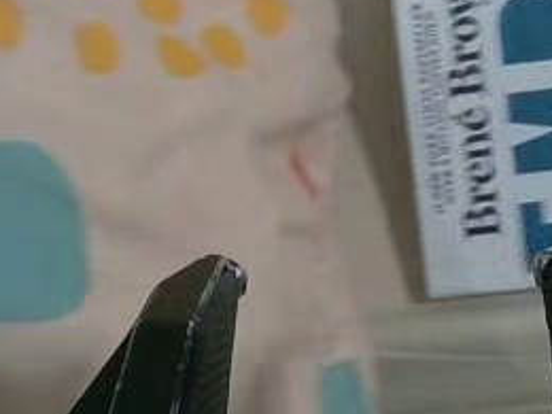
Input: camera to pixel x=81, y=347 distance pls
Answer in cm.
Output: 23.6
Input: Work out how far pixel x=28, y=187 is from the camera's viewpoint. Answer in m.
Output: 0.239
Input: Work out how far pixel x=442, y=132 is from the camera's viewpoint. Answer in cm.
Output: 31.5
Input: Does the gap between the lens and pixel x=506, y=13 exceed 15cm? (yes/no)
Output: yes
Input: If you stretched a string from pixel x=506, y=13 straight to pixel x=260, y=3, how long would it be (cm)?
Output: 9.2
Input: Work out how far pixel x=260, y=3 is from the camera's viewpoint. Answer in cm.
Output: 28.1
